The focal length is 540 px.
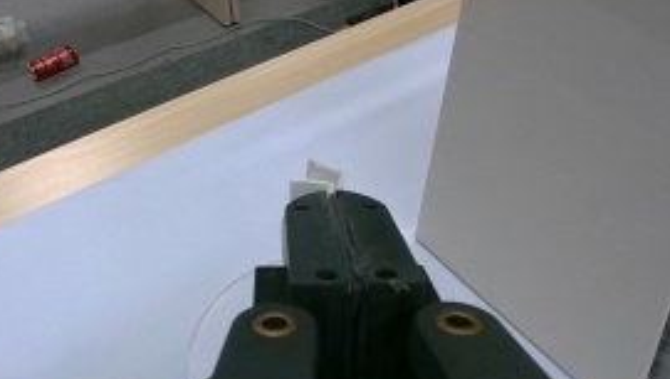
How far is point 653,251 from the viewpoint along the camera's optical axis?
18.2cm

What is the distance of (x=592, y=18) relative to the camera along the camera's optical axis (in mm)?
164

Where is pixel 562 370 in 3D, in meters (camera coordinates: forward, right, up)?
(0.246, 0.100, -0.080)

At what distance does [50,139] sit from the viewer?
4.393ft

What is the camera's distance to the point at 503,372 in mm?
63

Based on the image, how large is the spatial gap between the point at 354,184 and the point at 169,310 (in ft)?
0.427

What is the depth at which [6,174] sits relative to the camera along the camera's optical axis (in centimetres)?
35.1

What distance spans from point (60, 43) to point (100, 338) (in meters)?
1.703

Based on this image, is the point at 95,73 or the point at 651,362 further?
the point at 95,73

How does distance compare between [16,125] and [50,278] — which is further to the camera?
[16,125]

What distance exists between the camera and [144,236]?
29.3 cm

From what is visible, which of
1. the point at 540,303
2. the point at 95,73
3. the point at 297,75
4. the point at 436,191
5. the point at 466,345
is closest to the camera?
the point at 466,345

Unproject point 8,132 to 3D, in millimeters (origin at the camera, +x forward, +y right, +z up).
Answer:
(1359, -871, 152)

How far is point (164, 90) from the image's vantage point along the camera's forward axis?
1.489m

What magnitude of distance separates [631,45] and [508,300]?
0.132 meters

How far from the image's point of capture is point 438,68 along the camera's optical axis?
1.351 feet

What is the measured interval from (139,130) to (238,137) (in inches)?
3.44

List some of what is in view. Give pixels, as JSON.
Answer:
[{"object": "clear glass cup", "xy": [223, 320]}, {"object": "small white paper tag", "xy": [317, 177]}]
